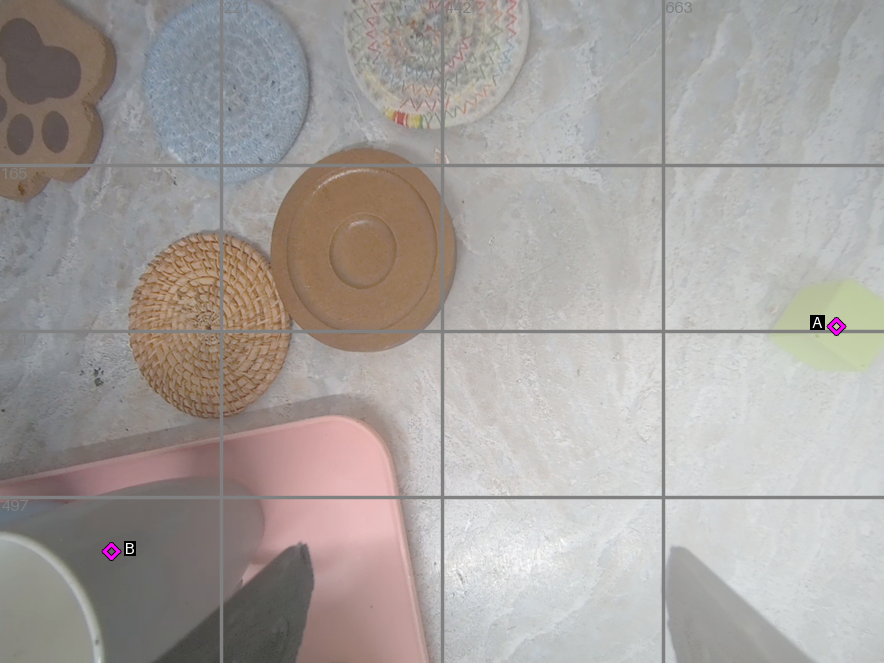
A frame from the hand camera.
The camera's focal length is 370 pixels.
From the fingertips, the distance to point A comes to 189 mm.
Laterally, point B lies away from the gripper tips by 147 mm left.
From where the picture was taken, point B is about 146 mm away.
